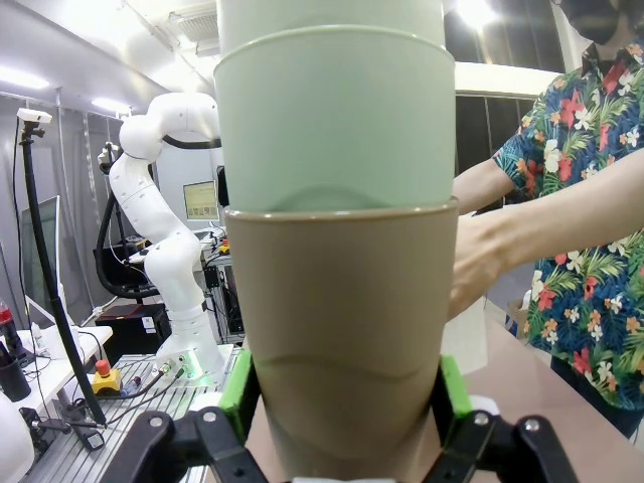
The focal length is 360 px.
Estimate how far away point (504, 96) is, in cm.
570.2
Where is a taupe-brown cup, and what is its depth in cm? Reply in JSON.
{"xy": [343, 289], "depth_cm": 8.8}
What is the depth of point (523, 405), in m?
0.49
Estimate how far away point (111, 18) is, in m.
1.89
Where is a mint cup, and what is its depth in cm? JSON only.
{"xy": [336, 115], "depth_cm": 7.7}
